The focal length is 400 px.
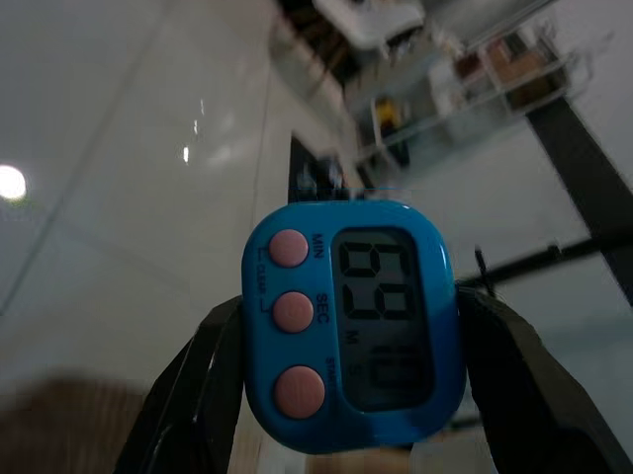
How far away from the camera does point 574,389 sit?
0.067m

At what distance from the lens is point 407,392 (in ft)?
0.296

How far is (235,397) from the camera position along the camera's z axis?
0.286 feet

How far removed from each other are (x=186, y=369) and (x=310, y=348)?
0.028m

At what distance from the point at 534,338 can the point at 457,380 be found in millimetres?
22

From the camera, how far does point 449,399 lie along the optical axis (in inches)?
3.51

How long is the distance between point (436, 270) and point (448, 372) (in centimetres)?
2.4

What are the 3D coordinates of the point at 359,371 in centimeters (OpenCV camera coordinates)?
(1.0, 3.2, 9.0)

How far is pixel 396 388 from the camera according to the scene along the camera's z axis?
90 mm

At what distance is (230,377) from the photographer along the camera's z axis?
8.5 cm

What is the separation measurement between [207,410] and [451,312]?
0.059 meters

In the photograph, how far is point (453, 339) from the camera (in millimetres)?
93

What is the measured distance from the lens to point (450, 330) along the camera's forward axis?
94mm

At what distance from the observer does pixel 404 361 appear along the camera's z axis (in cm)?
9.2

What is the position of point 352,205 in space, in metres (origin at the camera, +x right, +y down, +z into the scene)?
(0.009, -0.007, 0.102)

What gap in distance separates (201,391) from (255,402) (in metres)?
0.021

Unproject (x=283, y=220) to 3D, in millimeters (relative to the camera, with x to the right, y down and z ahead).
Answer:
(-8, -3, 99)
